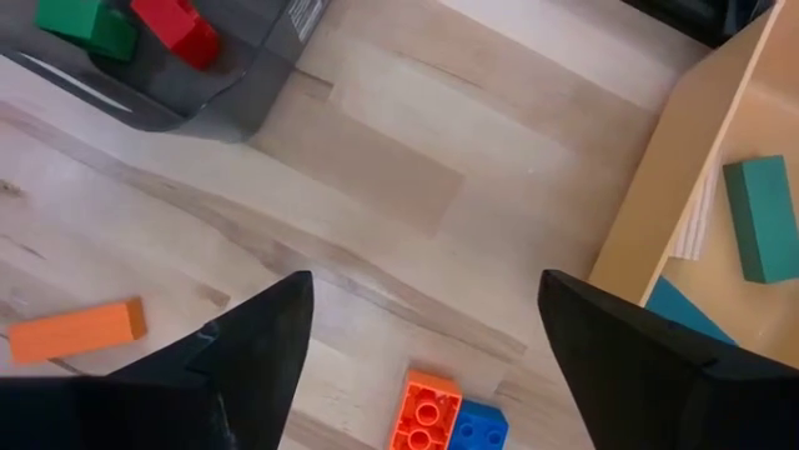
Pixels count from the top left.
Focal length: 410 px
From the gripper's perspective, how far above or below its aim is the red block at column 181, row 29?
[A] up by 77 millimetres
[B] down by 77 millimetres
[A]
How do I get my jaws over to the wooden block at column 73, row 333? Need all three directions.
[A] right by 204 millimetres, then down by 89 millimetres, then forward by 104 millimetres
[B] left by 204 millimetres, then down by 89 millimetres, then forward by 104 millimetres
[C] right by 204 millimetres, then up by 89 millimetres, then forward by 104 millimetres
[D] left by 204 millimetres, then up by 89 millimetres, then forward by 104 millimetres
[B]
Robot self-check: advance 240 millimetres in gripper direction; still short of the red block at column 181, row 29?
[A] No
[B] Yes
[A]
